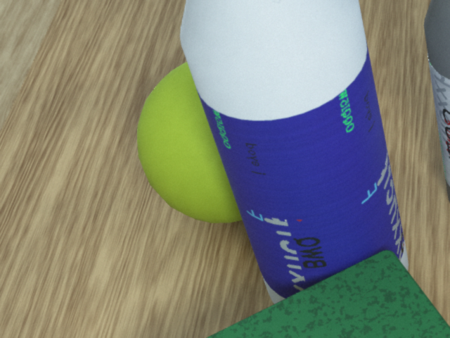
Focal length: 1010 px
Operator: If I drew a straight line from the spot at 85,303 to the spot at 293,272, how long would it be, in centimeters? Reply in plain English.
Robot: My estimate is 11.6 cm.
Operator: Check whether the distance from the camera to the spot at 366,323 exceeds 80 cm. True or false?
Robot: false
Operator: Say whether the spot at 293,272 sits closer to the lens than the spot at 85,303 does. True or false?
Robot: true
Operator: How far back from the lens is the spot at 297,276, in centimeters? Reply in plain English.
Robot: 40.7 cm or so.
